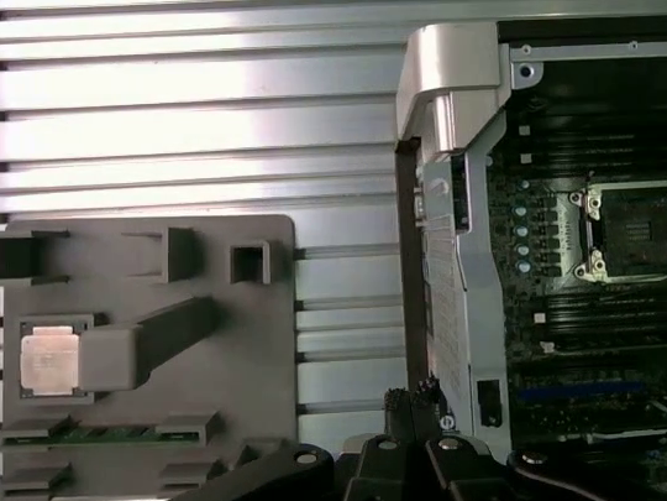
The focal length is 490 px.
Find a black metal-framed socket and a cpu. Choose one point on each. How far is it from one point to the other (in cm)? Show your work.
Black metal-framed socket: at (636, 230), depth ≈ 36.7 cm
Cpu: at (50, 358), depth ≈ 35.1 cm
Difference across the image ≈ 44.3 cm
Depth difference = 36.7 − 35.1 = 1.6 cm
Total distance = √(difference across the image² + depth difference²) = √(44.3² + 1.6²) = 44.3 cm
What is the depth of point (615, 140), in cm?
36.9
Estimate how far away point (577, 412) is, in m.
0.322
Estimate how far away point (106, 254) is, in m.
0.371
